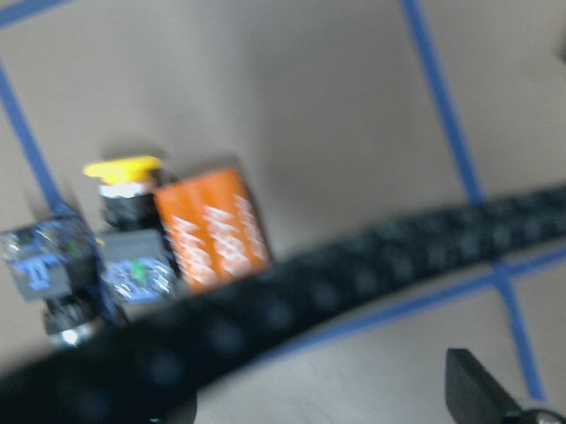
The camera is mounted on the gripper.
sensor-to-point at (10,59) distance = 9.5in
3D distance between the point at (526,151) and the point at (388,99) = 3.6in
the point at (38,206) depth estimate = 9.9in
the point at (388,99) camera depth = 9.6in
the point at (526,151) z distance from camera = 9.8in
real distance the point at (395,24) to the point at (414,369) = 8.5in
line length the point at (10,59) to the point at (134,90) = 3.0in
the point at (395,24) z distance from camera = 9.4in
